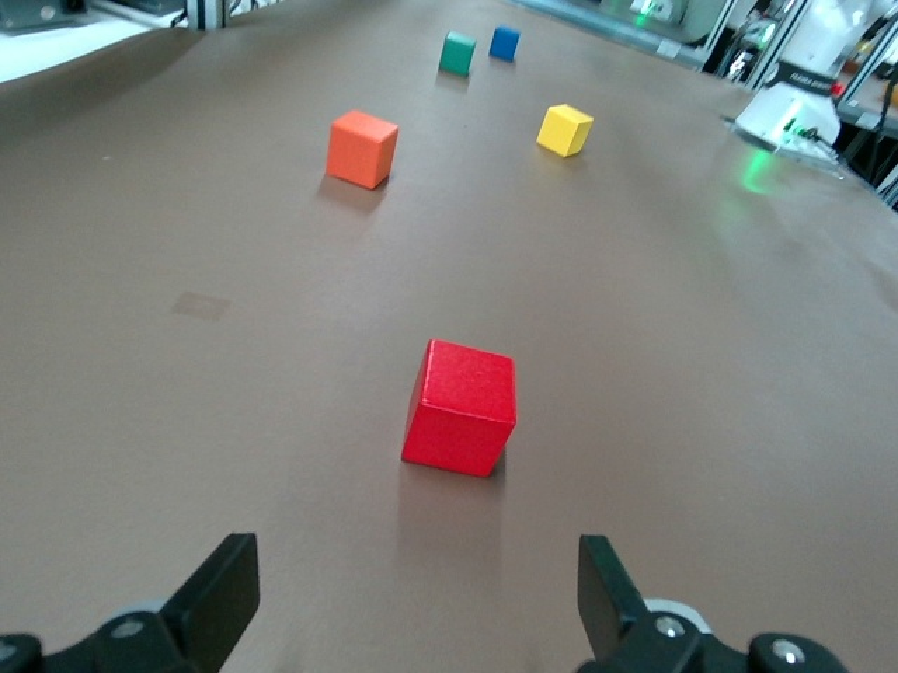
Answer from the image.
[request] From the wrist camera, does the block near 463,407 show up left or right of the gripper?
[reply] right
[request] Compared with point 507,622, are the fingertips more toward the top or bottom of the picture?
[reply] top
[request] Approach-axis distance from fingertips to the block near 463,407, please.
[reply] 10.5 cm
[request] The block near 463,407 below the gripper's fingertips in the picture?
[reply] no
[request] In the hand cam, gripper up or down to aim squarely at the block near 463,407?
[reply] up
